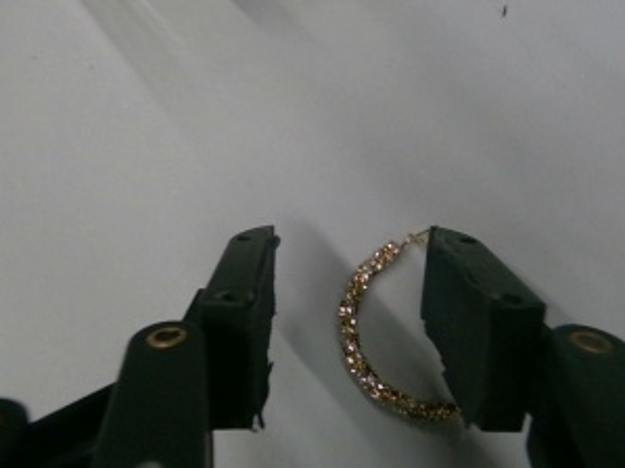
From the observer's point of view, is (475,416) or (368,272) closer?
(475,416)

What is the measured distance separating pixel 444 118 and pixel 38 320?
124 millimetres

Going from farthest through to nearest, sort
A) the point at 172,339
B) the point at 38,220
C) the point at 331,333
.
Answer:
the point at 38,220 > the point at 331,333 > the point at 172,339

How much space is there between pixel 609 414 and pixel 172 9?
15.6cm

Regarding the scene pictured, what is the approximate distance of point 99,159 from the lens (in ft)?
0.444

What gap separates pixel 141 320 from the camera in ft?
0.392

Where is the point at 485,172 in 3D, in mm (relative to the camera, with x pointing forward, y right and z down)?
(117, 44, -16)

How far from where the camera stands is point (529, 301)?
0.223ft

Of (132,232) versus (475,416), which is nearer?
(475,416)

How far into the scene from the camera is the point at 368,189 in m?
0.120

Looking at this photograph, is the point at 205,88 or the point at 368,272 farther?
the point at 205,88

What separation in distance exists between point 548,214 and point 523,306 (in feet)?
0.179

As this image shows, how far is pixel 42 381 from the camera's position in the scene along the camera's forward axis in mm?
119

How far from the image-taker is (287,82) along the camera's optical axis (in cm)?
13.3

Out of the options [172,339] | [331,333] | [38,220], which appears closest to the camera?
[172,339]

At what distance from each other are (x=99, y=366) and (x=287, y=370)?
0.050 meters

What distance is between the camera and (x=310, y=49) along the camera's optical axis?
0.444ft

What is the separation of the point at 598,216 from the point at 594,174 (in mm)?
11

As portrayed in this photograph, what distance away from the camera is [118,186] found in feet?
0.433

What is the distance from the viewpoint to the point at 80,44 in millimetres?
149

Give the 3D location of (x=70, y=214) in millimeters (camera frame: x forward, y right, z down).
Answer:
(132, -71, -6)

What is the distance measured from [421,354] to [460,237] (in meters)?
0.034

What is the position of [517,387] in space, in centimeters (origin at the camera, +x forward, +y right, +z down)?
(6.9, 3.1, 2.3)
